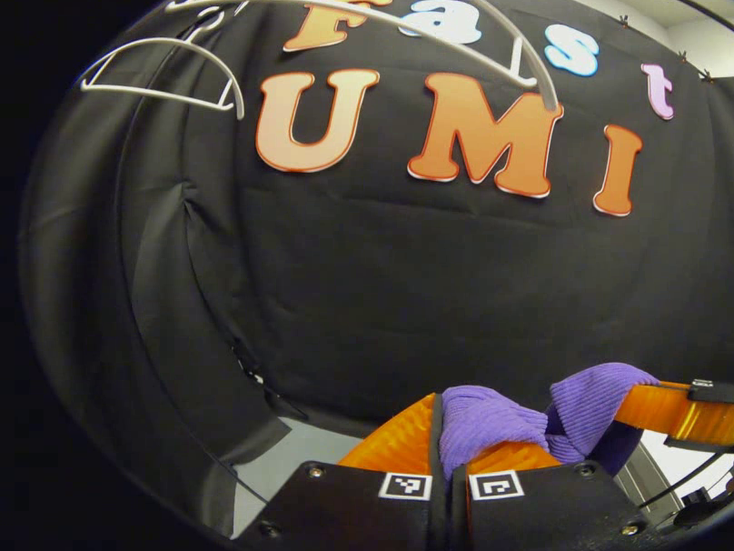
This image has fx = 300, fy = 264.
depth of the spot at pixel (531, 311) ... 64.7cm
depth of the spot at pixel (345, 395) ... 88.6cm
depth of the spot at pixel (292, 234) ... 74.2cm
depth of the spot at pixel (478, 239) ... 63.4cm
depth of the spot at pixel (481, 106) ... 51.9cm
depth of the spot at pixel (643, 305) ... 48.2cm
